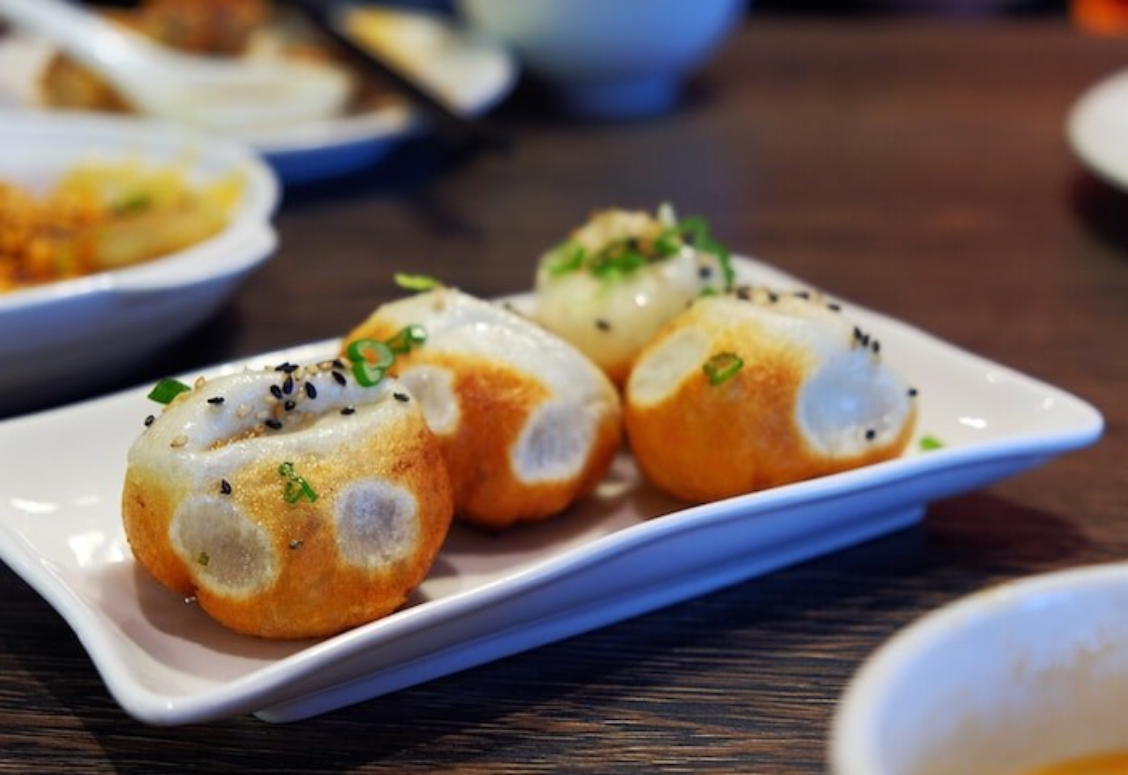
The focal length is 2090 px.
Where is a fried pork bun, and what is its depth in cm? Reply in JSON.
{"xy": [287, 498], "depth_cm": 36.3}
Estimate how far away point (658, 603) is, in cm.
39.3
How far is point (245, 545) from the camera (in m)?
0.37
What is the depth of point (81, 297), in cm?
45.5
